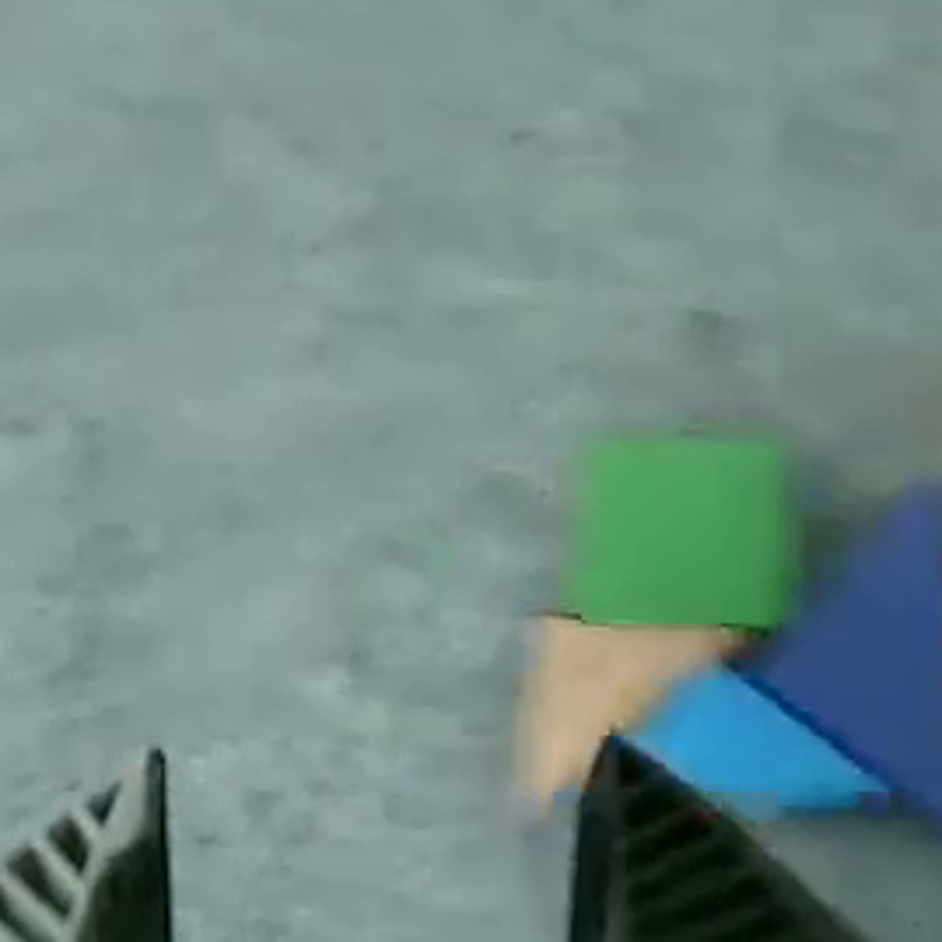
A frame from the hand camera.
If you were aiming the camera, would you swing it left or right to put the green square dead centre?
right
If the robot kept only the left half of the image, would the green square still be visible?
no
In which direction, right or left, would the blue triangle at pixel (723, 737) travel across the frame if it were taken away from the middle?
right
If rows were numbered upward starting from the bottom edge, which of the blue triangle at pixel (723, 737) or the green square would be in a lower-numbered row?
the blue triangle
